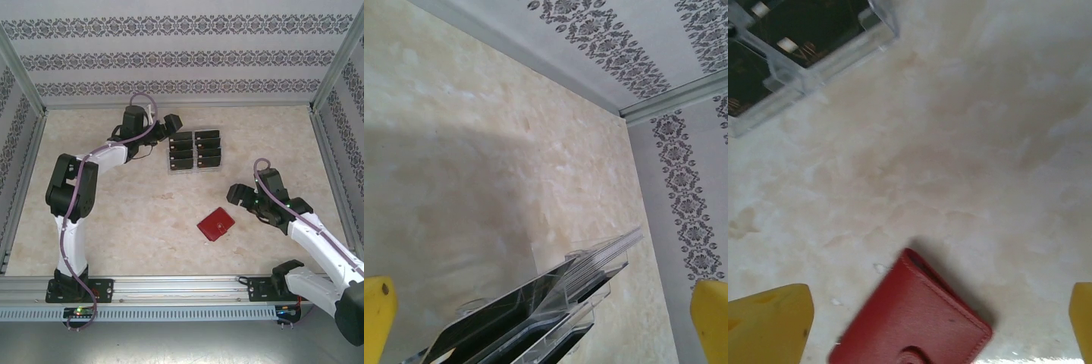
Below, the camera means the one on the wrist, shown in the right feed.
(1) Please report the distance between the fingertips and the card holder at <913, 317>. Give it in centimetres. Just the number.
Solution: 10.7
